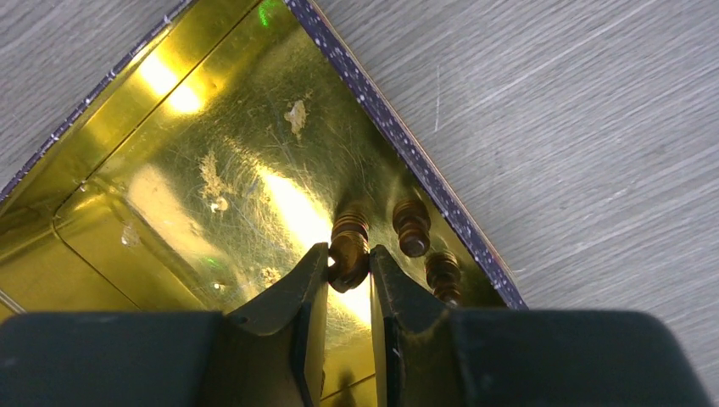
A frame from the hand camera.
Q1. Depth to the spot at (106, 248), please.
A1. 17.7cm, roughly.

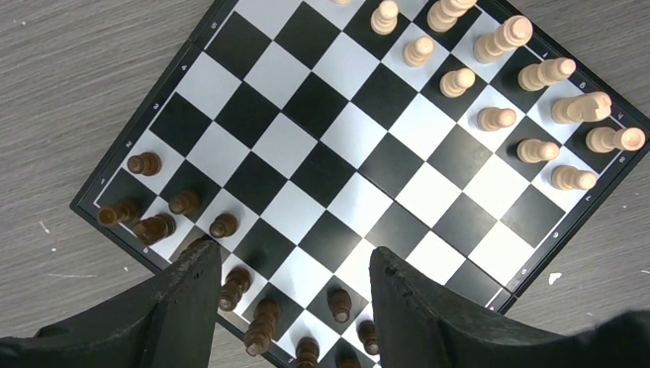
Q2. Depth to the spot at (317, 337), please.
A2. 29.2cm, roughly.

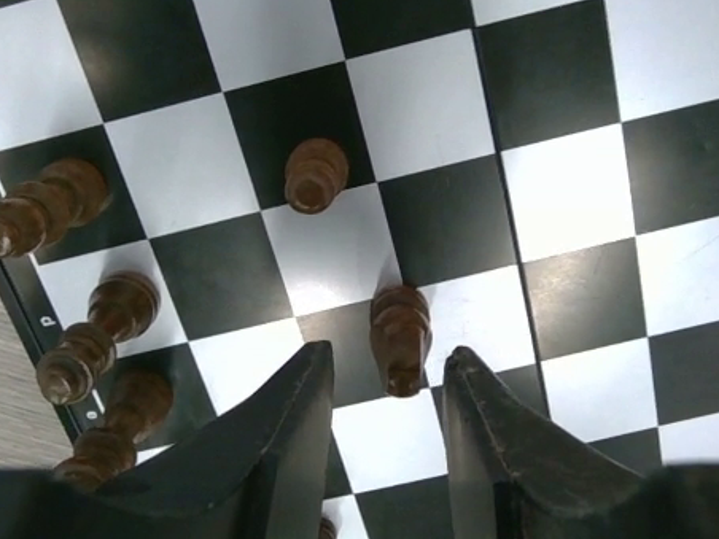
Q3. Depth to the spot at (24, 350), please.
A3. 21.9cm, roughly.

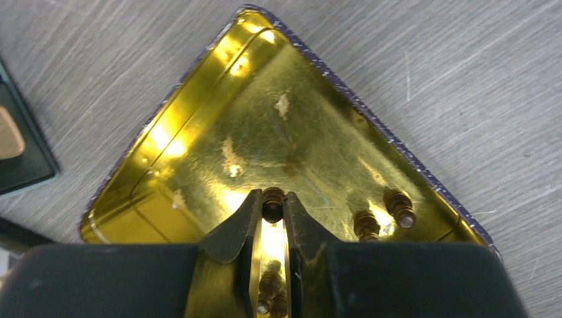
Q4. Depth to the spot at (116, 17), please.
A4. 19.0cm, roughly.

